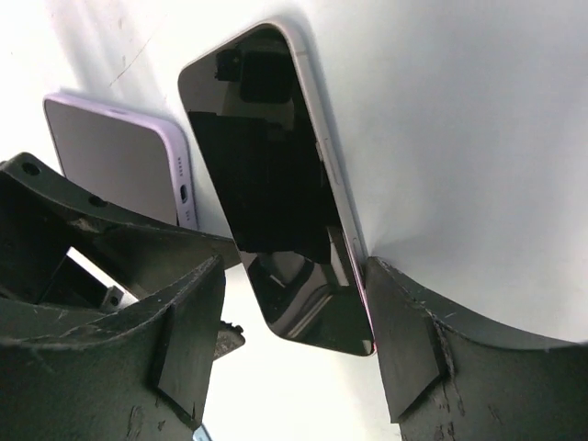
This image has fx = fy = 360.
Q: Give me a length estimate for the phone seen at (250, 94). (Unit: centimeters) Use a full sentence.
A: The object referred to as the phone seen at (250, 94) is roughly 14.4 cm long.
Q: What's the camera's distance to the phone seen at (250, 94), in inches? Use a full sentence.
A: The camera is separated from the phone seen at (250, 94) by 5.7 in.
